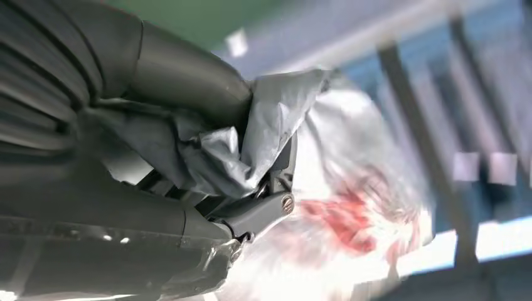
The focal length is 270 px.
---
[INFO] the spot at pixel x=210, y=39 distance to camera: 63.3 cm
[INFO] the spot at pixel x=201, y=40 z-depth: 62.7 cm
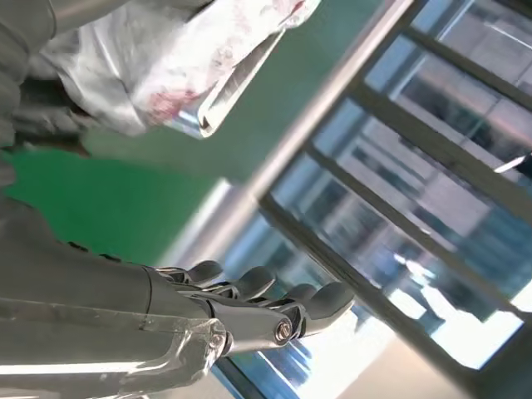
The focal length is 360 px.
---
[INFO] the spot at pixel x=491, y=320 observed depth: 227.9 cm
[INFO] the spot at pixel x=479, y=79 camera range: 251.8 cm
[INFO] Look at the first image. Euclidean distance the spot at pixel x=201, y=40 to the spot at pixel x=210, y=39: 2.1 cm
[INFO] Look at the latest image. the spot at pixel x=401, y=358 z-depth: 244.3 cm
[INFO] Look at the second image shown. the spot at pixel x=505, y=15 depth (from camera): 250.5 cm
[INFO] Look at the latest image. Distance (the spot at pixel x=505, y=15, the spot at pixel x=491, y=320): 206.8 cm
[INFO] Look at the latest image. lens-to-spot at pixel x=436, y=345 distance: 236.2 cm
